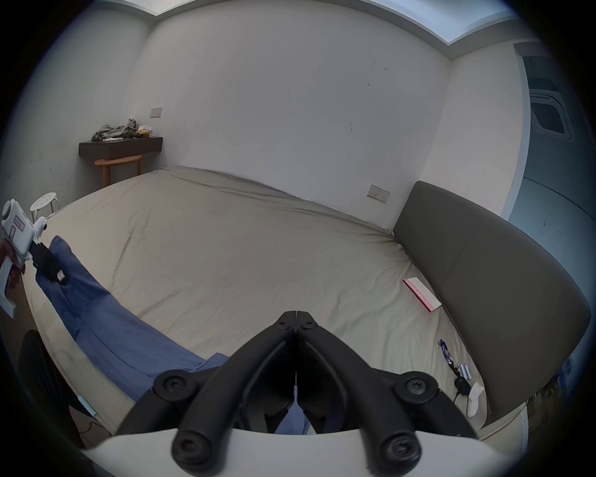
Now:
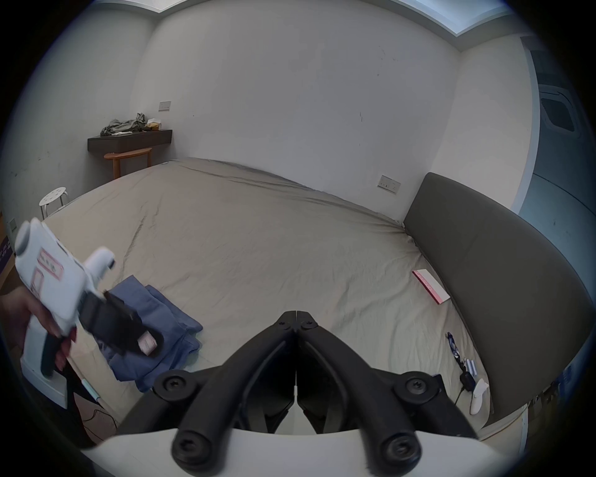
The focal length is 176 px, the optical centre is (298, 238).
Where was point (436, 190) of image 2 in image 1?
[425, 199]
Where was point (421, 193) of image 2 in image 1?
[410, 202]
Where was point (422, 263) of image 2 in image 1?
[412, 271]
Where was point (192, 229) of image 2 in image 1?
[182, 241]
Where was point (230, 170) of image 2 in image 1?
[220, 180]
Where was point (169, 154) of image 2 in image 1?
[158, 163]
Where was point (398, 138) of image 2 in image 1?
[387, 148]
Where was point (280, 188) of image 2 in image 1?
[270, 199]
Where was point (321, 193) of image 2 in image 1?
[311, 203]
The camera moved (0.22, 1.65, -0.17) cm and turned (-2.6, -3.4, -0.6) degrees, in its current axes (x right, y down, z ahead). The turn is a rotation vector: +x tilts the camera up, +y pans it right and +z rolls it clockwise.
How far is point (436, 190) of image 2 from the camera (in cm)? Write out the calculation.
Same point in image 1: (425, 199)
Lens distortion: too large to triangulate
Depth ≈ 93.0 cm
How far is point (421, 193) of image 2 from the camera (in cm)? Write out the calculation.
Same point in image 1: (410, 202)
Lens distortion: too large to triangulate
Depth ≈ 111.2 cm
